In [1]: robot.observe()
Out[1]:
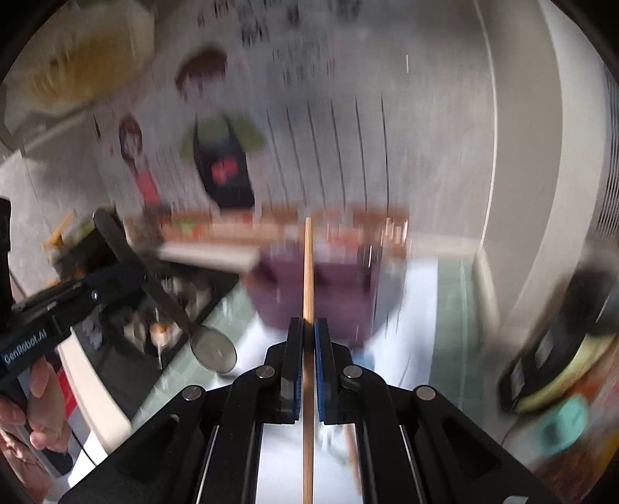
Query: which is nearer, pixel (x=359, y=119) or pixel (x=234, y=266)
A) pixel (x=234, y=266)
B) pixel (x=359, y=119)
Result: B) pixel (x=359, y=119)
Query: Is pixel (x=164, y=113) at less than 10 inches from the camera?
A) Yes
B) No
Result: B) No
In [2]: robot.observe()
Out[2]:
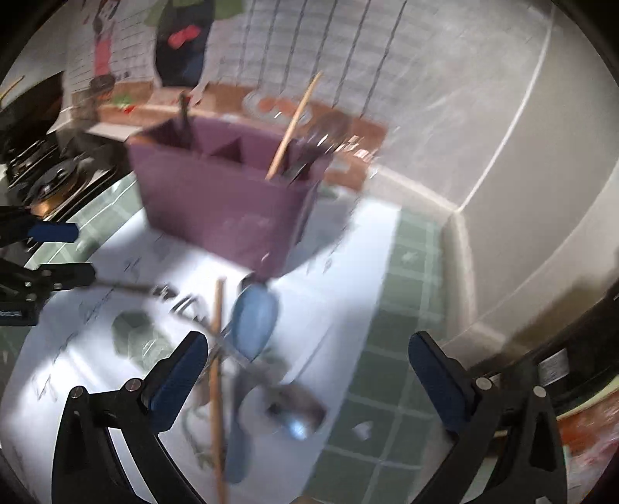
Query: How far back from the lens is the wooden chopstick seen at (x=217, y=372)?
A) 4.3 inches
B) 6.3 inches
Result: B) 6.3 inches
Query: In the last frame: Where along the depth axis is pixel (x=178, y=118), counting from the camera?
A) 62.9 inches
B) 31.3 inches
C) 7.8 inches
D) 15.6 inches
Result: C) 7.8 inches
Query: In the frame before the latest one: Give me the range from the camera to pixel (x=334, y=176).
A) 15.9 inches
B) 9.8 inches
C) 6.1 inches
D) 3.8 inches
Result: A) 15.9 inches
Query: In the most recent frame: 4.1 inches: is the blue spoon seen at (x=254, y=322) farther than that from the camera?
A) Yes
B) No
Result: A) Yes
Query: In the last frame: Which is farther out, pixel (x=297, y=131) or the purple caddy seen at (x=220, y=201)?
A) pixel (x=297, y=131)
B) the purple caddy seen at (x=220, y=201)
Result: A) pixel (x=297, y=131)
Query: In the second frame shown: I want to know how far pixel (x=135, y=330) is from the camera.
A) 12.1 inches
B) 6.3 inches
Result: B) 6.3 inches
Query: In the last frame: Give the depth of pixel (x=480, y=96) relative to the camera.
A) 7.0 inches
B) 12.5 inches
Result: A) 7.0 inches
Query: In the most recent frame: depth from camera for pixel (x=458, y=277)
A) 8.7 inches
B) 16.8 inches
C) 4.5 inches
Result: A) 8.7 inches
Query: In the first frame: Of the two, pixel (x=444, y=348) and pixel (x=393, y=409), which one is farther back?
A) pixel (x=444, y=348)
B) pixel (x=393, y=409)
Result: A) pixel (x=444, y=348)
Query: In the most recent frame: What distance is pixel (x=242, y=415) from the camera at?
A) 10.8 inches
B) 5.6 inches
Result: B) 5.6 inches
